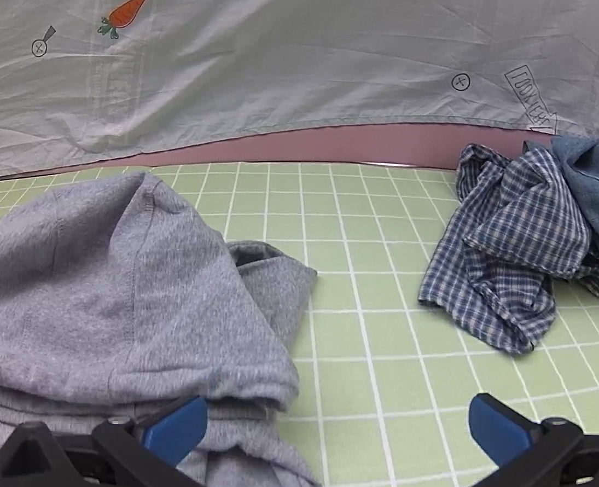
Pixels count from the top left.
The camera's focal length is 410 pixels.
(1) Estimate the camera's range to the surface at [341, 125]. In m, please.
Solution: 0.527 m
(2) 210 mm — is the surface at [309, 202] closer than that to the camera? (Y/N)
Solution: N
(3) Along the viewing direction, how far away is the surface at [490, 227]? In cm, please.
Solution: 33.2 cm
